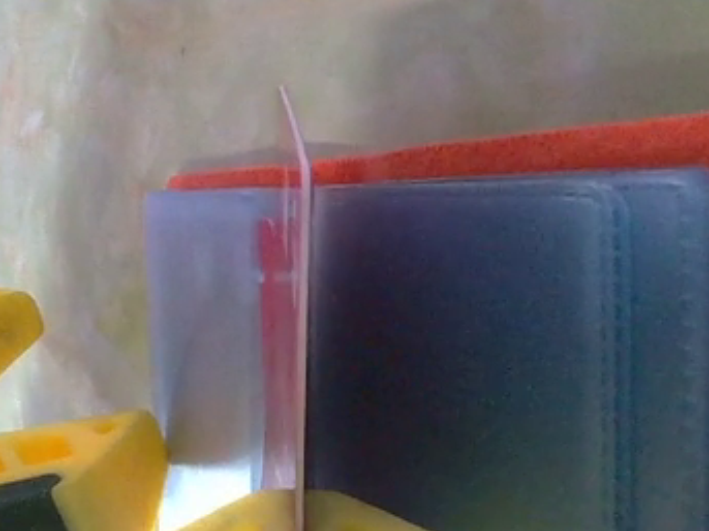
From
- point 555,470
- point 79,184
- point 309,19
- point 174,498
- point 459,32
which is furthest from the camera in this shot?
point 79,184

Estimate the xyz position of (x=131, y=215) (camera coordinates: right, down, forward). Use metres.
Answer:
(-0.059, -0.013, 0.210)

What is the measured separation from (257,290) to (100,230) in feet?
0.349

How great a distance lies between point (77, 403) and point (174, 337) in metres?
0.095

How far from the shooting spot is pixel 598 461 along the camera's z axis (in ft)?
0.255

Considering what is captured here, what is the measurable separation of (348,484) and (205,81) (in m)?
0.097

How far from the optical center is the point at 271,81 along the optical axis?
15.1cm

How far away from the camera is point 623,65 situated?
9.1 centimetres

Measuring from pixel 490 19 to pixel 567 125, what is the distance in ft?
0.064

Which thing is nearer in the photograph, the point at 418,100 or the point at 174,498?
the point at 418,100

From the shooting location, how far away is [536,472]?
8.5 centimetres

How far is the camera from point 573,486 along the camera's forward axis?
8.0cm

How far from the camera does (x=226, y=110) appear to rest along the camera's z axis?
0.166 meters

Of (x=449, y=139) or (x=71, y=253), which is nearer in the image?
(x=449, y=139)

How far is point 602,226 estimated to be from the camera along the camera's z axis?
0.247 ft

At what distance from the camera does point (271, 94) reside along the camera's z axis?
151 millimetres

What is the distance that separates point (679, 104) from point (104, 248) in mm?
176

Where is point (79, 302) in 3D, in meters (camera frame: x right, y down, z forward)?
(-0.086, 0.012, 0.247)

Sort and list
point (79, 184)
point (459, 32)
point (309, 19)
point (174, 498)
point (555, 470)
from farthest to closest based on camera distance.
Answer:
point (79, 184)
point (174, 498)
point (309, 19)
point (459, 32)
point (555, 470)

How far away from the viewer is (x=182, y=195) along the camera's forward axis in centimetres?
16.5

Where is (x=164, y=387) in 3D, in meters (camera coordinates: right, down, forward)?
(-0.044, 0.028, 0.183)

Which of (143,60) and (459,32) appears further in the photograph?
(143,60)
